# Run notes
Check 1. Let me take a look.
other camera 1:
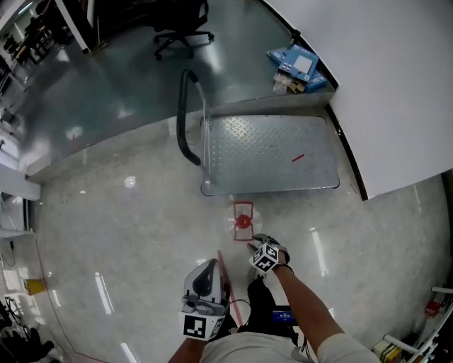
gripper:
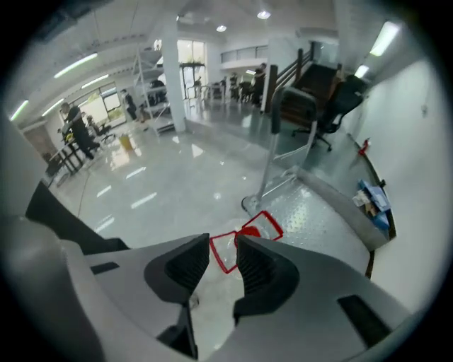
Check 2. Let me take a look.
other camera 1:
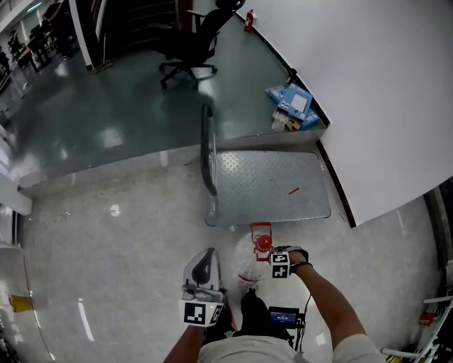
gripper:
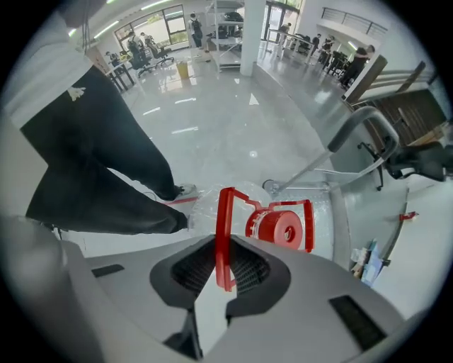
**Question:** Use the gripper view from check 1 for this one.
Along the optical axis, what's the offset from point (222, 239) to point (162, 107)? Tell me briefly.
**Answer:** From the camera, point (162, 107) is more distant than point (222, 239) by 1.27 meters.

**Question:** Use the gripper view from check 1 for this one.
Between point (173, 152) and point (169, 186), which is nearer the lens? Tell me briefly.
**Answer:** Weighing point (169, 186) against point (173, 152) for camera distance, the nearer is point (169, 186).

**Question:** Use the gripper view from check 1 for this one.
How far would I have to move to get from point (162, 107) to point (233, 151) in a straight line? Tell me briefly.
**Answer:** Going straight from point (162, 107) to point (233, 151) covers 2.12 meters.

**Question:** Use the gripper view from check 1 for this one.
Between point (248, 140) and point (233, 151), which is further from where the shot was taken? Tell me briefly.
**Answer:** Of point (233, 151) and point (248, 140), the camera is farther from point (233, 151).

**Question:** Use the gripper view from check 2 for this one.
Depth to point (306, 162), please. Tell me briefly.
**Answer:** Point (306, 162) lies at roughly 0.94 meters from the camera.

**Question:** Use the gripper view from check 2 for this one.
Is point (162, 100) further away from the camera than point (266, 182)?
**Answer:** yes

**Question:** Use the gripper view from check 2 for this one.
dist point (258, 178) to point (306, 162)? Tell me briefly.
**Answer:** The distance from point (258, 178) to point (306, 162) is 0.57 meters.

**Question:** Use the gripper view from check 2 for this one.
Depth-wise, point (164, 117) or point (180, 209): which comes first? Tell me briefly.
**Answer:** Measured from the camera, the closer of point (164, 117) and point (180, 209) is point (180, 209).

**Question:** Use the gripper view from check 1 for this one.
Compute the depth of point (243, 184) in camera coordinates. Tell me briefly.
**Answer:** The depth of point (243, 184) is 1.07 meters.

